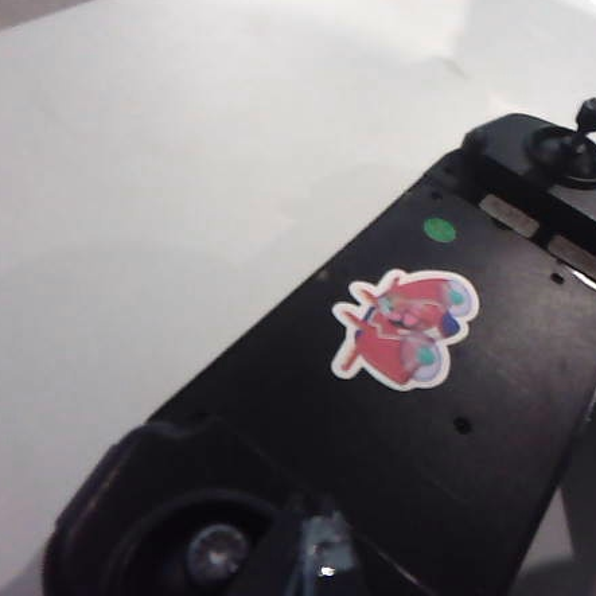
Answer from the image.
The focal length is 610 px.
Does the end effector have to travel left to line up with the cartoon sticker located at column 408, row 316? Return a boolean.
false
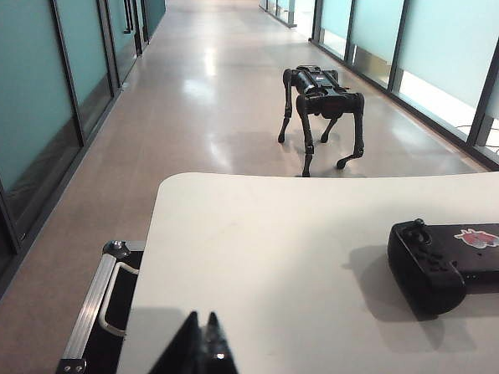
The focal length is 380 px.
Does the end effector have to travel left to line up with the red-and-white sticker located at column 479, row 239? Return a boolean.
false
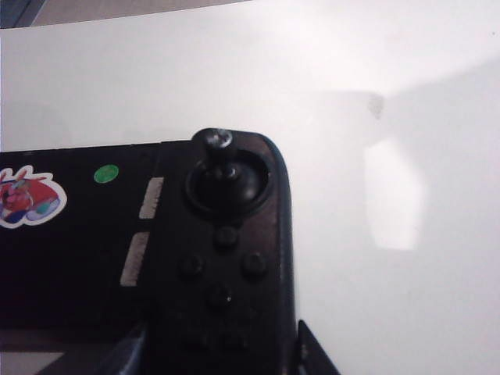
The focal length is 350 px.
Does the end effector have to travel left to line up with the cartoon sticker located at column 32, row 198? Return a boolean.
true
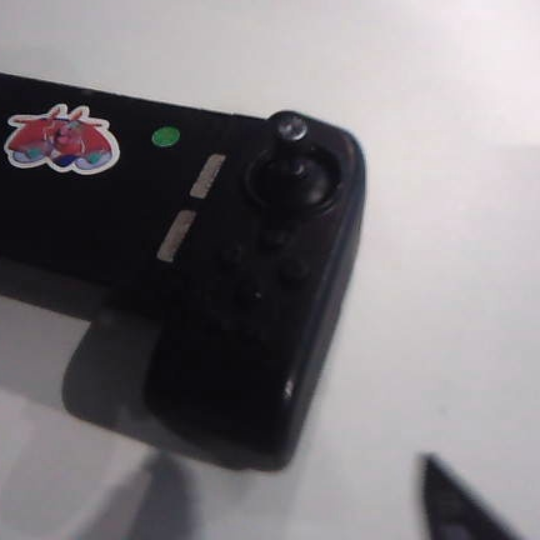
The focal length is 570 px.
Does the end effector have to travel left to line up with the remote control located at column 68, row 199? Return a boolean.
true
